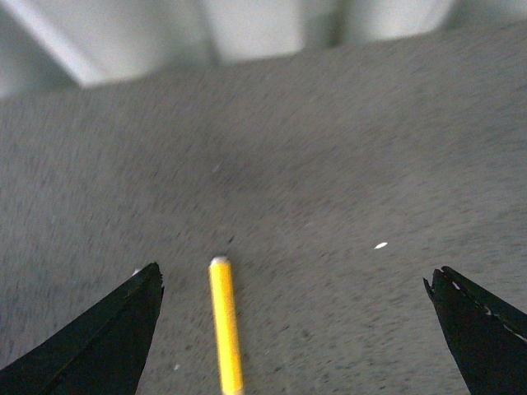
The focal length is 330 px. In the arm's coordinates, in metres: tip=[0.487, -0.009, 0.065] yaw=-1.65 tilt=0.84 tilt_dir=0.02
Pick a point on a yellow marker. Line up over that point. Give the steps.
Yellow marker: at (224, 309)
Where the gripper would land: (293, 293)
Gap right in the image ≈ -0.050 m
Gap up in the image ≈ -0.012 m
Image right, in the arm's axes = (cos(yaw), sin(yaw)) = (cos(-1.65), sin(-1.65)) = (-0.079, -0.997)
Image up, in the arm's axes = (-sin(yaw), cos(yaw)) = (0.997, -0.079)
Move = gap right × image right + gap up × image up = -0.050 × (-0.079, -0.997) + (-0.012) × (0.997, -0.079) = (-0.008, 0.051) m
Goal = tip + move = (0.487, -0.009) + (-0.008, 0.051) = (0.479, 0.042) m
Length of the move = √((-0.008)² + 0.051²) = 0.052 m
Lined up already (within 0.02 m)? 0.052 ≥ 0.02, so no
